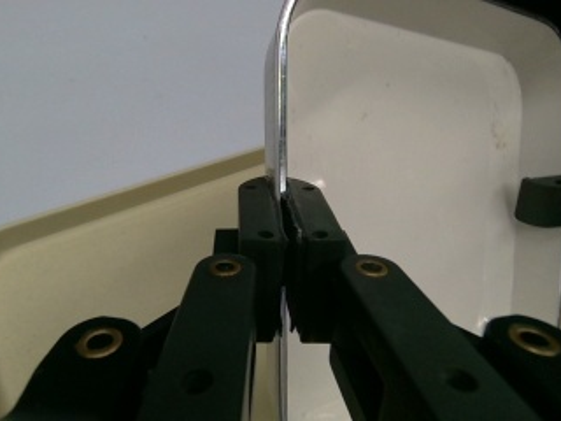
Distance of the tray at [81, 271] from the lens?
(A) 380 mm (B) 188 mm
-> B
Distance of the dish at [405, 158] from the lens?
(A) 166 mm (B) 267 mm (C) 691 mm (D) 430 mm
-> A
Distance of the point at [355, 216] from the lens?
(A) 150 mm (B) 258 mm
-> A
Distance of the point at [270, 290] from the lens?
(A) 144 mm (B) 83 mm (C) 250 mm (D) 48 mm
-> B
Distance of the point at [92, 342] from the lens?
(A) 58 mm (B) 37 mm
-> A
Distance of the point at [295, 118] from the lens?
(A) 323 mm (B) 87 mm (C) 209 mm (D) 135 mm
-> D
